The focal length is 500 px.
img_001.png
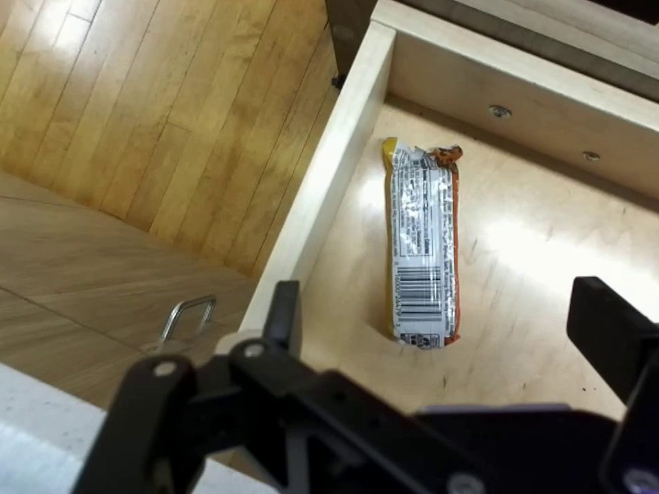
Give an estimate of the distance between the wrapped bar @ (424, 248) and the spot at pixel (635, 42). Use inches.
Approx. 5.5 in.

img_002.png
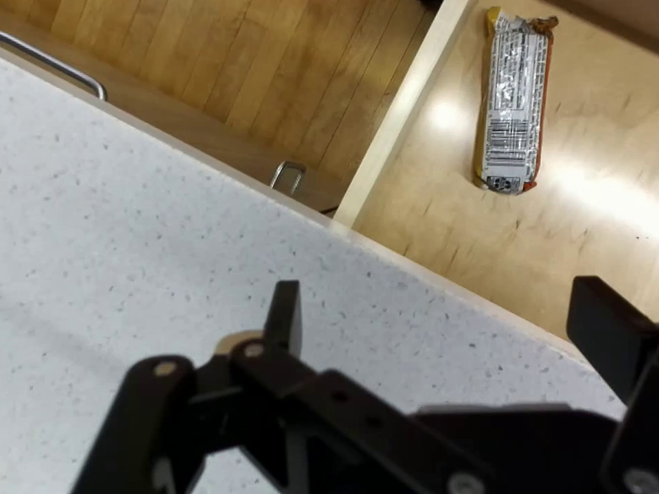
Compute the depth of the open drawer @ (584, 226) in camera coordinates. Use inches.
Approx. 14.2 in.

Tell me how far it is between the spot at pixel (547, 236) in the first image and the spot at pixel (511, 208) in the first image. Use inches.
Approx. 1.1 in.

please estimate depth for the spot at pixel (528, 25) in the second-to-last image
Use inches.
Approx. 8.1 in.

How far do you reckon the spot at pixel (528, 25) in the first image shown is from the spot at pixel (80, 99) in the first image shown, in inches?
Approx. 42.3 in.

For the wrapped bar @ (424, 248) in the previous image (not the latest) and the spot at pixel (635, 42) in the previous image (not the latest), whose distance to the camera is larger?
The wrapped bar @ (424, 248) in the previous image (not the latest).

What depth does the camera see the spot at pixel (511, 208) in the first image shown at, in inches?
Approx. 12.2 in.

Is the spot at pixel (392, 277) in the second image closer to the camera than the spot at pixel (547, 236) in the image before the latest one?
Yes.

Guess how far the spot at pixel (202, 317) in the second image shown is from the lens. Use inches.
Approx. 10.0 in.

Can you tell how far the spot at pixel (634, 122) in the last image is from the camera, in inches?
Approx. 13.7 in.

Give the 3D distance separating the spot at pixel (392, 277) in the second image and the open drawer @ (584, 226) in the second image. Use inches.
Approx. 8.0 in.

